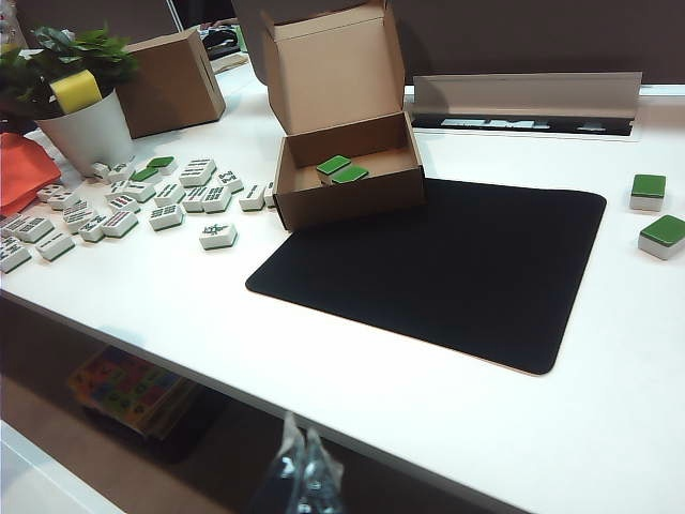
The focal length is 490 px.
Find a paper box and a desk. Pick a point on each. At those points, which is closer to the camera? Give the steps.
Paper box: at (359, 201), depth ~ 65.0 cm
Desk: at (599, 407), depth ~ 38.9 cm
Comparison: 38.9 < 65.0
Closer: desk
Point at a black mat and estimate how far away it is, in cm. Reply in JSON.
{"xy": [439, 269], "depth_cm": 55.1}
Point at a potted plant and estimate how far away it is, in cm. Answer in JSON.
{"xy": [90, 133], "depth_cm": 91.8}
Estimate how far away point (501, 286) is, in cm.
51.1
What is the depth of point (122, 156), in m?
0.978
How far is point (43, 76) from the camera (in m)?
0.880
